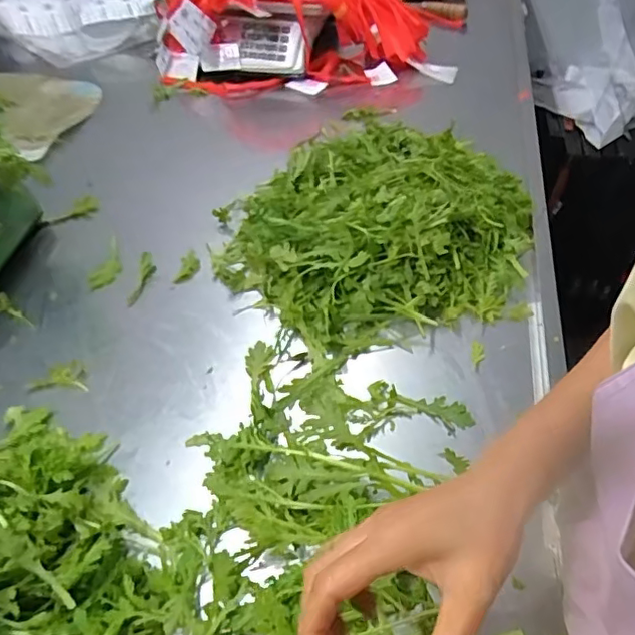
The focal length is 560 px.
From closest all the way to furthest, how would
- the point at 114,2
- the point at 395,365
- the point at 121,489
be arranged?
the point at 121,489
the point at 395,365
the point at 114,2

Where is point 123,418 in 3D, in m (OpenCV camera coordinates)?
(-0.167, 0.092, 0.536)

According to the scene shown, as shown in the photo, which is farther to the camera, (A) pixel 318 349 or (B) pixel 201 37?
(B) pixel 201 37

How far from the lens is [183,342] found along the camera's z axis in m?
0.588

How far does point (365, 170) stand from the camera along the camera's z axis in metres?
0.729

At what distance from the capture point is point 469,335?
55.5 centimetres

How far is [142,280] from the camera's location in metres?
0.647

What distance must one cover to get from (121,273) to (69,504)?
0.962 ft

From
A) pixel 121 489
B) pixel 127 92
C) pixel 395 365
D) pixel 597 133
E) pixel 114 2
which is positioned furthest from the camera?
pixel 597 133

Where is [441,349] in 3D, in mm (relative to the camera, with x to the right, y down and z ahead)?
(127, 33, 557)

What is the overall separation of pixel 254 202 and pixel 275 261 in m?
0.126

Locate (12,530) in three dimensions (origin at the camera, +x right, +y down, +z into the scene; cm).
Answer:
(-20.4, 14.8, 42.1)

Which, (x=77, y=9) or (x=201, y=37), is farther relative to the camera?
(x=77, y=9)

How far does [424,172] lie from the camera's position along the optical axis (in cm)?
68.4

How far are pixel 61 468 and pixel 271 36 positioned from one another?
733mm

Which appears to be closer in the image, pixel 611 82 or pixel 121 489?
pixel 121 489

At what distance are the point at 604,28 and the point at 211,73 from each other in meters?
1.013

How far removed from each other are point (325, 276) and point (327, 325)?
0.055m

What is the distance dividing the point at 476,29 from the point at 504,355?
0.803 metres

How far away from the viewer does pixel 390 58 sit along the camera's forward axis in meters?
0.932

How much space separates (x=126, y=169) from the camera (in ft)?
2.577

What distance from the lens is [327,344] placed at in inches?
22.12

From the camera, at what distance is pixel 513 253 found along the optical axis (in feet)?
2.027
